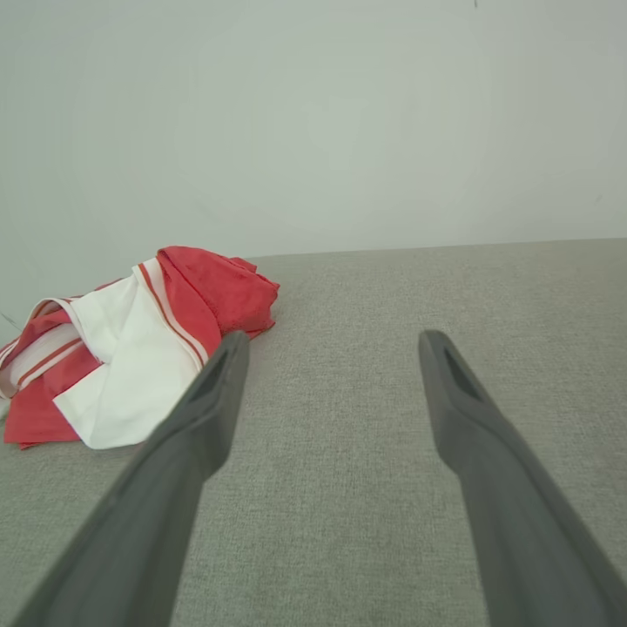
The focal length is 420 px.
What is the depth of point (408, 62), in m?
0.541
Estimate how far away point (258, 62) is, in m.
0.561
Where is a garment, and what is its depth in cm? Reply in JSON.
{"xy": [87, 380], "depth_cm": 26.9}
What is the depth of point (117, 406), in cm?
24.9
